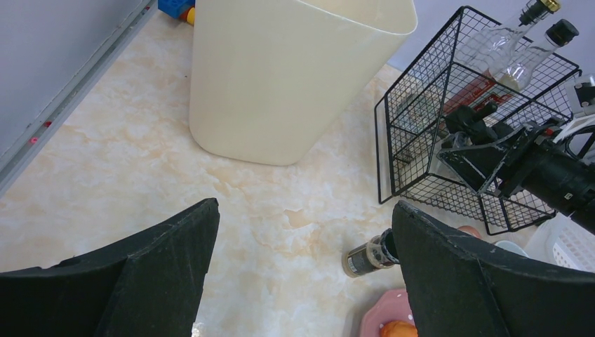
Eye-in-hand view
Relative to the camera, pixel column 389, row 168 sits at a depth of 55.8 centimetres.
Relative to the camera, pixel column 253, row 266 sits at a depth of 38.1 centimetres.
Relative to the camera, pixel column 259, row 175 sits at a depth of 44.7 centimetres.
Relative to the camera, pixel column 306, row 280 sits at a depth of 39.7 centimetres.
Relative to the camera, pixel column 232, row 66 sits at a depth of 28.4 centimetres.
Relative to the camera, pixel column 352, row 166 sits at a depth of 52.5 centimetres.
